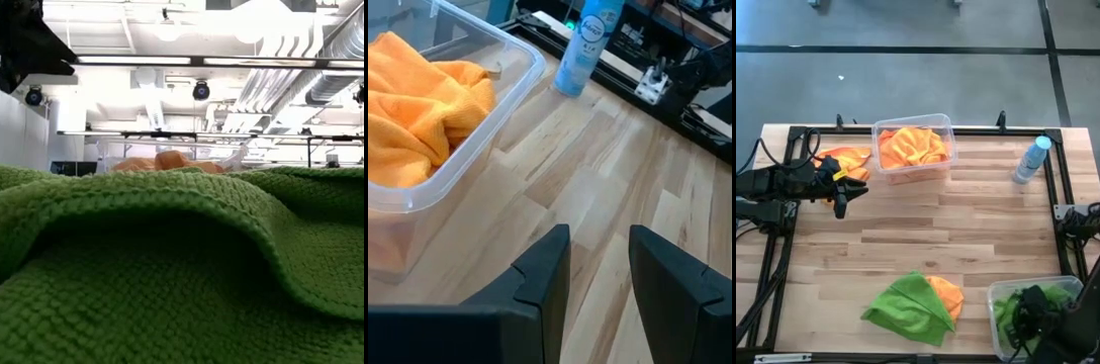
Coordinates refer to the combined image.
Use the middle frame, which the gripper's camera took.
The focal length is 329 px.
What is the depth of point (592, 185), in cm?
47.3
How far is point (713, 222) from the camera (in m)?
0.529
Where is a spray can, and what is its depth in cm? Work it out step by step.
Pixel: (586, 46)
Opposite edges: (570, 37), (603, 50)
Size in the image = √((603 - 570)² + (50 - 37)²) = 35 px
Physical size ≈ 6.0 cm
Depth = focal length × physical size / size in the image = 329 × 6.0 / 35 = 56.4 cm
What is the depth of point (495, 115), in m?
0.251
